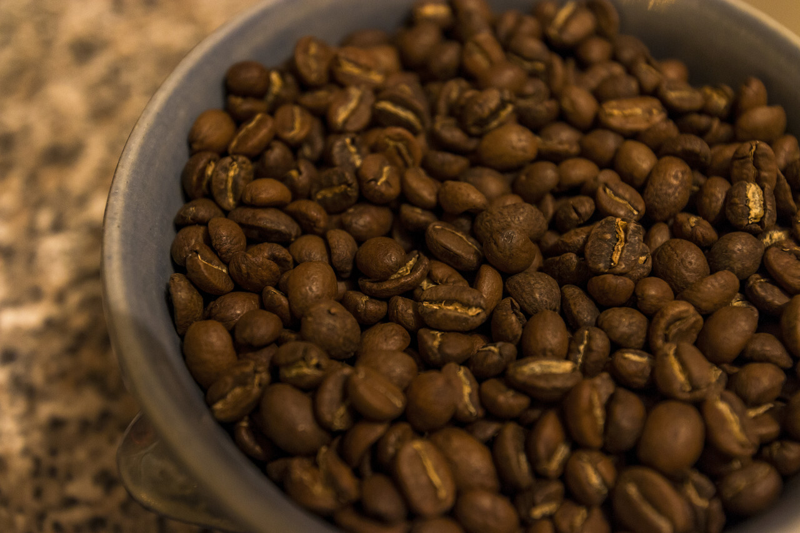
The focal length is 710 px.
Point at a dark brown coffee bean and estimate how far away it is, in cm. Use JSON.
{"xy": [425, 478], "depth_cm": 9.5}
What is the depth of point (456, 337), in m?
0.111
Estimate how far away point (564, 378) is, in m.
0.103
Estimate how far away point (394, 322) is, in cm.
11.8
